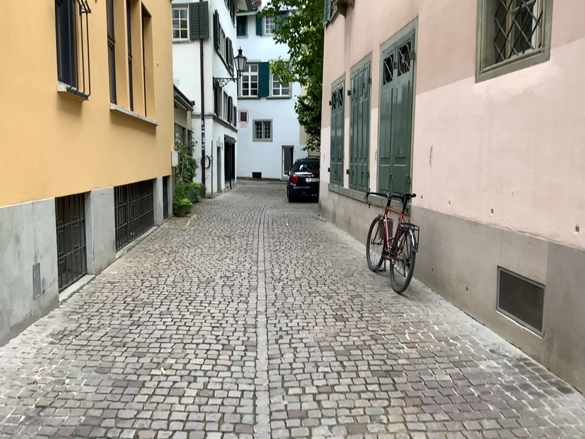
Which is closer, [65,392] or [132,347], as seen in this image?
[65,392]

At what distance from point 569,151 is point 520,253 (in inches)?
36.1

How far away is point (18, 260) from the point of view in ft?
13.8

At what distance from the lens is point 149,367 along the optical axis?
3.67 metres

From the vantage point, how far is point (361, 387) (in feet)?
11.3

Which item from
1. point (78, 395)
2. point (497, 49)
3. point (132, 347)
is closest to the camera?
point (78, 395)

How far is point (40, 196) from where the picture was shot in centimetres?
461

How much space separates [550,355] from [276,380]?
73.5 inches

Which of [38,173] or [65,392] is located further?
[38,173]

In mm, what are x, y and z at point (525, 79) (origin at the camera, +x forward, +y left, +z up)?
(3967, -1723, 1038)

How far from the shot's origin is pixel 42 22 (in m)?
4.59

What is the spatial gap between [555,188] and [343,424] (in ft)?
6.85

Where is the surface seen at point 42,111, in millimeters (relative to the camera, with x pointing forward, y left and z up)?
(4639, 2211, 957)

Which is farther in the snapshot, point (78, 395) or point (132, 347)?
point (132, 347)

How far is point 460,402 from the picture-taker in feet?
10.5

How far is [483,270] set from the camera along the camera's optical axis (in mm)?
4577

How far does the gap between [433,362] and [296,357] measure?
99 cm

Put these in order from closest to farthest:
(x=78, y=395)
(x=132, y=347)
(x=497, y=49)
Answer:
1. (x=78, y=395)
2. (x=132, y=347)
3. (x=497, y=49)

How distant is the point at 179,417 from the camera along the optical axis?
302 cm

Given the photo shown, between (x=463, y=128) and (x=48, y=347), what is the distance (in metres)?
4.00

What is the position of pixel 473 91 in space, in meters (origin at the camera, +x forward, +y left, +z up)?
(4.78, -1.61, 1.14)

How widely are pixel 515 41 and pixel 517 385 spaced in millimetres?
2667

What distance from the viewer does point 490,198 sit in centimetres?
445
